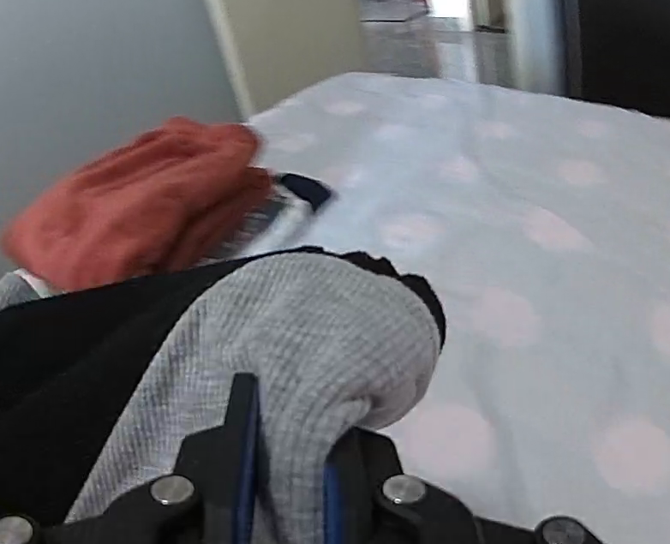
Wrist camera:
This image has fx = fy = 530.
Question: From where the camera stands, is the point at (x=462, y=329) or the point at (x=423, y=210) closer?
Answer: the point at (x=462, y=329)

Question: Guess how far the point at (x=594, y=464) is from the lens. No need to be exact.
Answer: 14 inches

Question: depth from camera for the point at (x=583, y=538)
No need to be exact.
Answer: 3 inches

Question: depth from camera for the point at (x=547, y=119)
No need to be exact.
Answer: 31 inches

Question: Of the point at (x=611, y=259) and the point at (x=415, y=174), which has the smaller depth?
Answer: the point at (x=611, y=259)

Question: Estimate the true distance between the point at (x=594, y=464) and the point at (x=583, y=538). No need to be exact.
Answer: 14 inches

